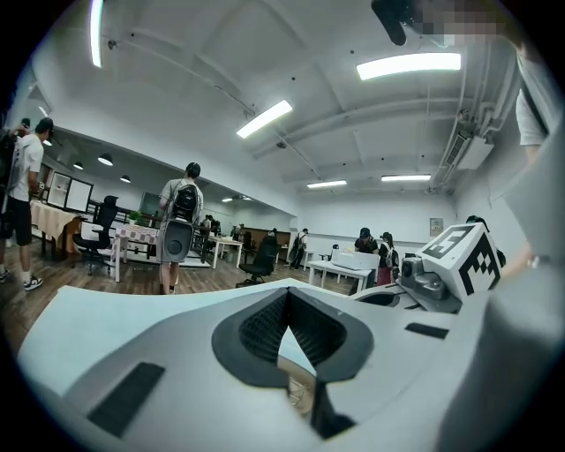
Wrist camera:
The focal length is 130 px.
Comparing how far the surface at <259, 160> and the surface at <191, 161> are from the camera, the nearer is the surface at <191, 161>.
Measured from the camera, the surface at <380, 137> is 2.2 metres away.
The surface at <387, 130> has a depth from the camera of 2.0 metres.
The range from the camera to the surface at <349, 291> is 2.7 metres.
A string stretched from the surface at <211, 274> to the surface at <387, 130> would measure 4.8 metres.
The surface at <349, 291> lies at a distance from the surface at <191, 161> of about 4.7 metres.
